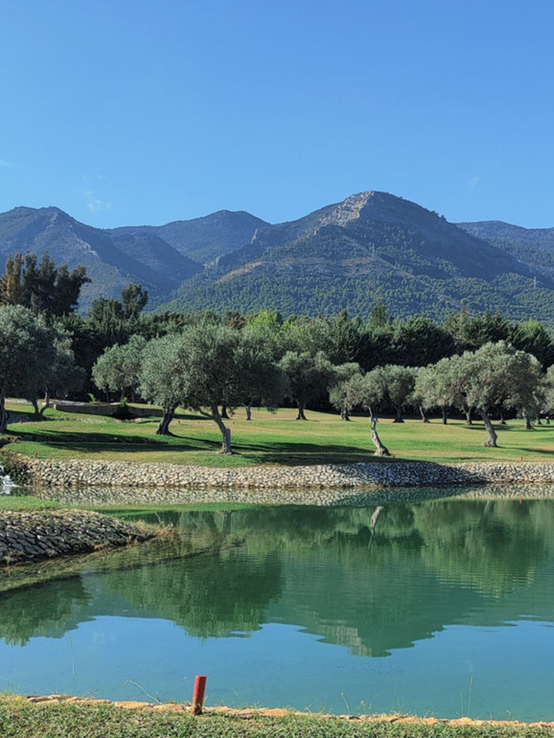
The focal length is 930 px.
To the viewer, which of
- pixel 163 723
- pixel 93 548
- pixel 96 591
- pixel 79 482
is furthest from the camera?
pixel 79 482

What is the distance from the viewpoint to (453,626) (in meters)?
20.6

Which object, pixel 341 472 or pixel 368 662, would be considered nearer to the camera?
pixel 368 662

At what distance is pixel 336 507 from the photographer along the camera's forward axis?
4781 centimetres

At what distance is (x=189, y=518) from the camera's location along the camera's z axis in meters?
42.8

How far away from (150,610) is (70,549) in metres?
10.2

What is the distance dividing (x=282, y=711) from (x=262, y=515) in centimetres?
3178

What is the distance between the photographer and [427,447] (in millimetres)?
71197

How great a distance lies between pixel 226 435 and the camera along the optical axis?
6232cm

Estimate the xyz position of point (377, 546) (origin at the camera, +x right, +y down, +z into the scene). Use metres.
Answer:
(3.78, 6.75, 34.35)

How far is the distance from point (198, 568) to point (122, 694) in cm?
1397

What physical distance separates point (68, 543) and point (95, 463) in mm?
24463

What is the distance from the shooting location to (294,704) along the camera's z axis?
1435cm

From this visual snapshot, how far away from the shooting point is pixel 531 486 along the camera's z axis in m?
57.4

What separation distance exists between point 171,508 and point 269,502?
6.13 m

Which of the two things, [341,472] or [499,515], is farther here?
[341,472]

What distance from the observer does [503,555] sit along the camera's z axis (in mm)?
31827

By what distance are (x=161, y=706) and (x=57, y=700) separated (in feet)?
4.81

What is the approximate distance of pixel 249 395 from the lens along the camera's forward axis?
63.1m

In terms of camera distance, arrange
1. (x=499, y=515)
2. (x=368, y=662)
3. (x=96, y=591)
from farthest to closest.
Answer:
(x=499, y=515), (x=96, y=591), (x=368, y=662)

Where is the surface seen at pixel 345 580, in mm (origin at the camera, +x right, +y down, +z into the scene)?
(2023, 6350, 27130)

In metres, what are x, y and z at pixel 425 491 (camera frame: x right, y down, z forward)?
(8.99, 7.49, 55.27)
